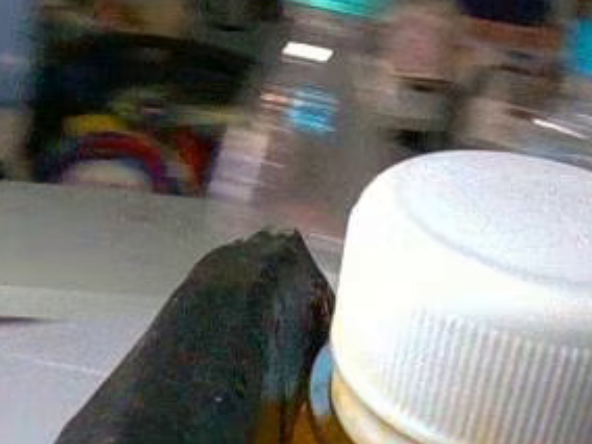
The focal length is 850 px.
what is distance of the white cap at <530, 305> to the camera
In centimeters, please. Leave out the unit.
5.7

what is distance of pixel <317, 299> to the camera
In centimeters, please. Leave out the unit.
8.3

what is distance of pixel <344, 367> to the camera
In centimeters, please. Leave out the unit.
6.7

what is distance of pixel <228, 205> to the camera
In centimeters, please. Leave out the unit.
30.4

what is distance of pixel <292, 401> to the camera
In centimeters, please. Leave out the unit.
7.1

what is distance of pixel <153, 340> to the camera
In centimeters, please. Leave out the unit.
7.1

